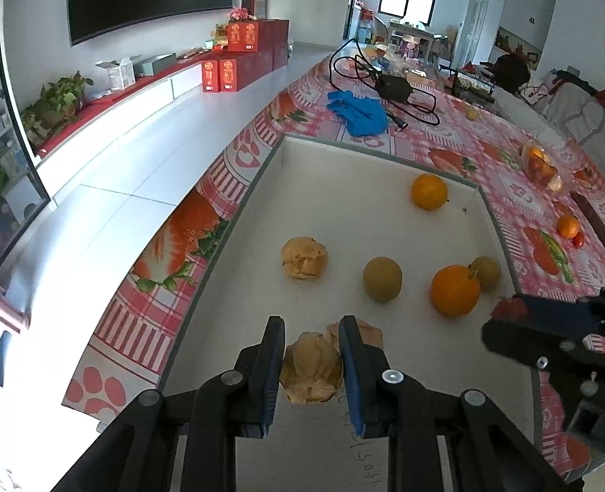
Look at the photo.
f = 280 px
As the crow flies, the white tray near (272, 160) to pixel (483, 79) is 117.9 cm.
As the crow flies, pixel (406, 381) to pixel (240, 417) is 5.0 cm.
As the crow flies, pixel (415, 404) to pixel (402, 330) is 10.6 cm.
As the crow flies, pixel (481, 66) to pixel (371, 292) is 315.2 cm.
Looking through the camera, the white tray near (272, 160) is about 23.0 cm away.
